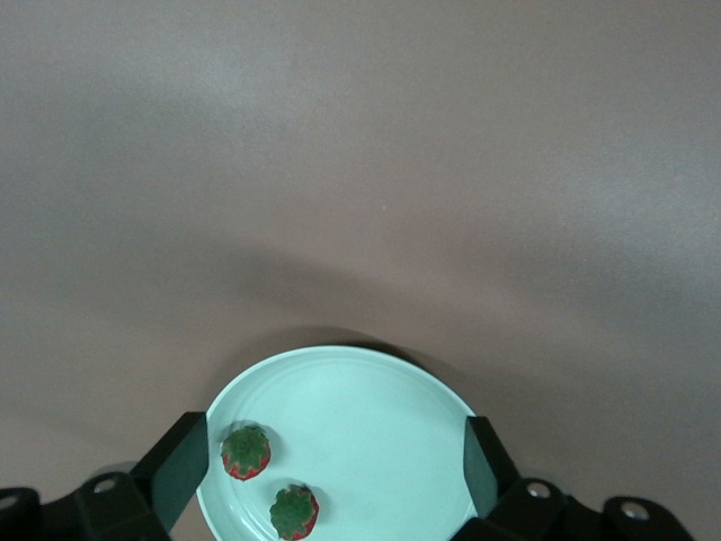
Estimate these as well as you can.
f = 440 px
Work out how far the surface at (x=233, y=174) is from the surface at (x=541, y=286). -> Roughly 19.6 centimeters
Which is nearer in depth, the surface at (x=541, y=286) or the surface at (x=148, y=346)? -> The surface at (x=541, y=286)
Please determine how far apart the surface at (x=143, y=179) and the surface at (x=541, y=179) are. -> Roughly 24.1 centimeters
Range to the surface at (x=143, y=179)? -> Roughly 27.5 centimeters
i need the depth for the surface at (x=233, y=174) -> Roughly 26.6 centimeters
